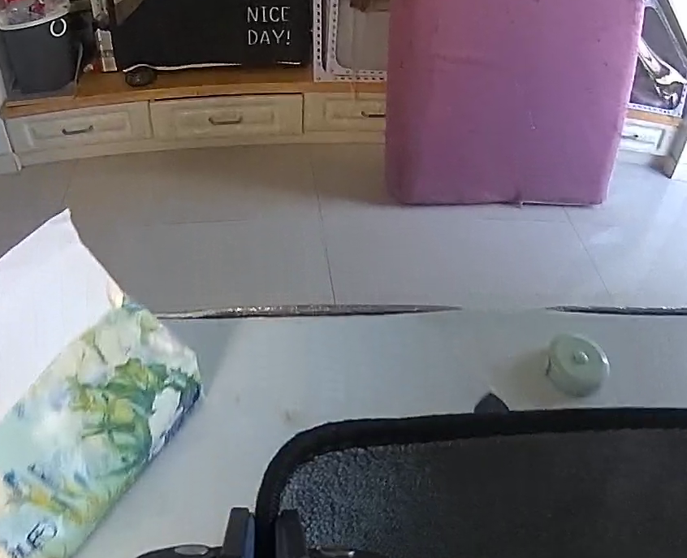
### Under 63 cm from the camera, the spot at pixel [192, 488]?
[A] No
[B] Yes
[B]

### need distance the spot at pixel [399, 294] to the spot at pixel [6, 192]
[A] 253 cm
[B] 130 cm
[B]

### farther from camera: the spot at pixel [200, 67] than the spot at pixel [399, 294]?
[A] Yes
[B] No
[A]

